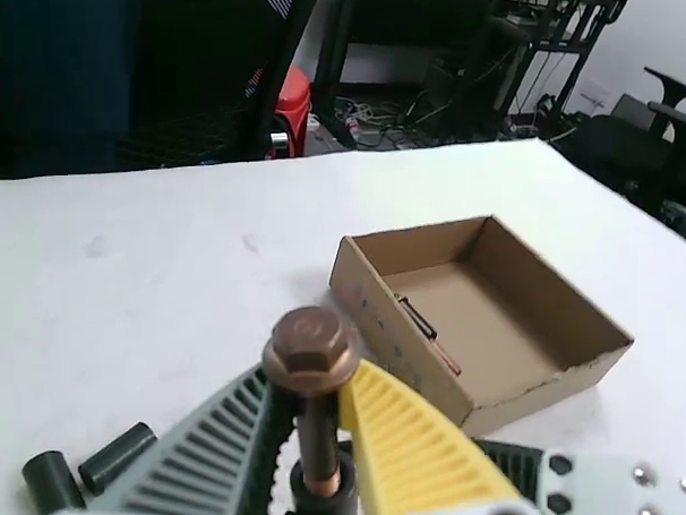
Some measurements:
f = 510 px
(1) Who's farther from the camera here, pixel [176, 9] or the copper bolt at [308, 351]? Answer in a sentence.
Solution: Given pixel [176, 9] and the copper bolt at [308, 351], the farther one from the lens is pixel [176, 9].
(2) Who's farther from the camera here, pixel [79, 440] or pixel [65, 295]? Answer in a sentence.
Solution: Given pixel [79, 440] and pixel [65, 295], the farther one from the lens is pixel [65, 295].
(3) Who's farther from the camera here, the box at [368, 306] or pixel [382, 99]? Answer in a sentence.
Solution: Given the box at [368, 306] and pixel [382, 99], the farther one from the lens is pixel [382, 99].
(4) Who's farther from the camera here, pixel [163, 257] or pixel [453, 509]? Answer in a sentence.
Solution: Given pixel [163, 257] and pixel [453, 509], the farther one from the lens is pixel [163, 257].
